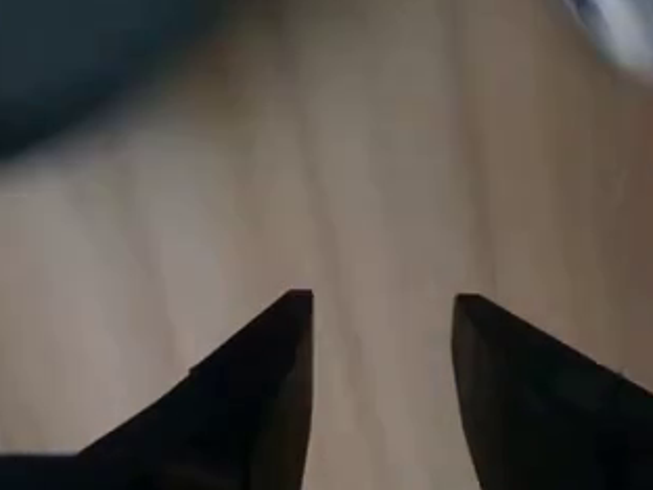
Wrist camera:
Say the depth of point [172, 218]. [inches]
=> The depth is 7 in.
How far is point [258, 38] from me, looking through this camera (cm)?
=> Around 14 cm.
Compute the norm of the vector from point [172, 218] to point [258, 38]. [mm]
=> The distance is about 50 mm.
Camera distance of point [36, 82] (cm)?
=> I'd say 16 cm.
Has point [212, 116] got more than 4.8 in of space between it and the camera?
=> Yes
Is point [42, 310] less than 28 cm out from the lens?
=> Yes
